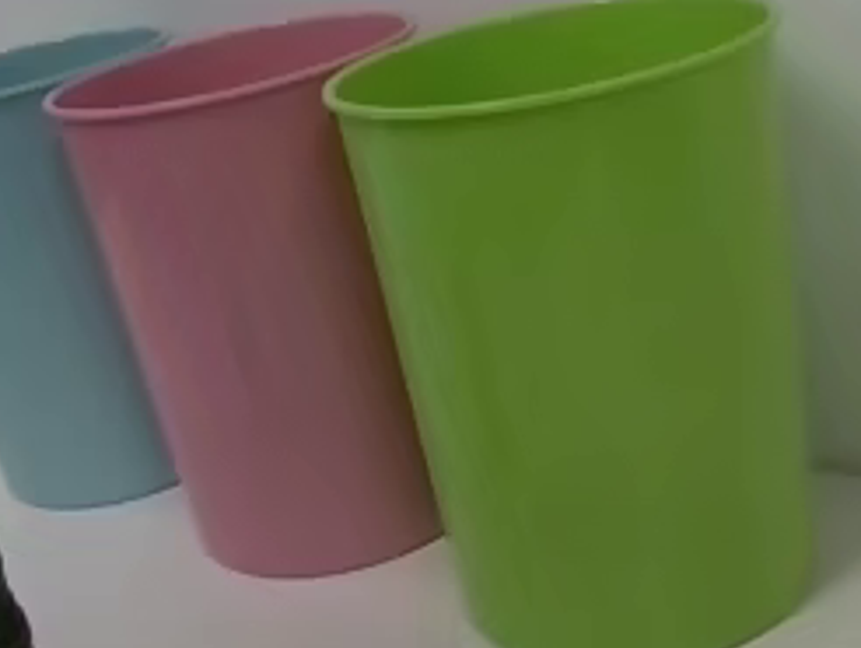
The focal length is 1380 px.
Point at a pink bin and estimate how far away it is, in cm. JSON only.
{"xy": [229, 222], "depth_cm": 54.9}
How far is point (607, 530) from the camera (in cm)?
48.8
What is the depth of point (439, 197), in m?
0.444
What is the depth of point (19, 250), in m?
0.661
